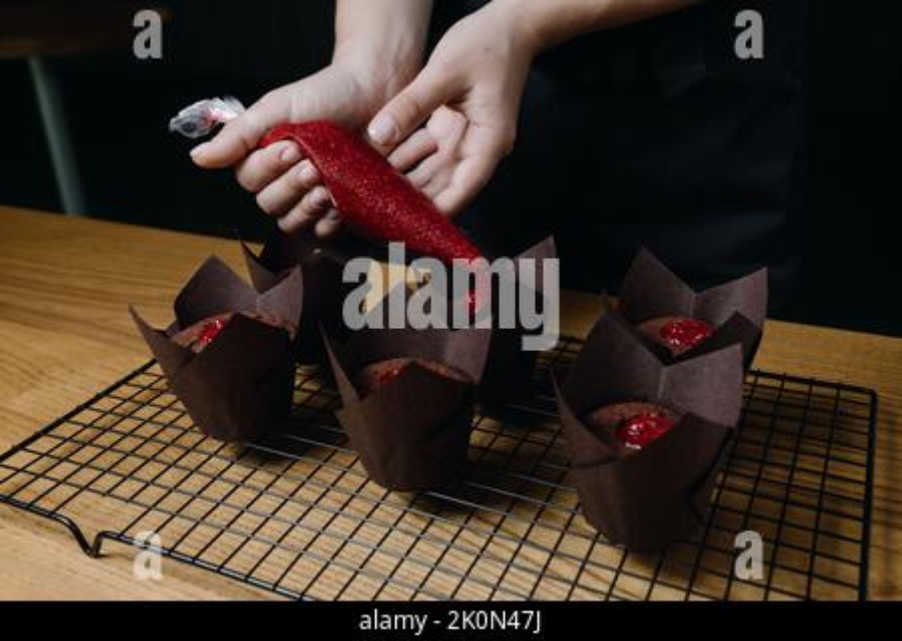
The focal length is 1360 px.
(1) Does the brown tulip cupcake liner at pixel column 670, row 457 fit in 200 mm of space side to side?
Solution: Yes.
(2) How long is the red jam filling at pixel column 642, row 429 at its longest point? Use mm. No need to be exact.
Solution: About 25 mm.
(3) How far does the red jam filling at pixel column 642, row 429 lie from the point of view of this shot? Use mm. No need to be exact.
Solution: About 593 mm.
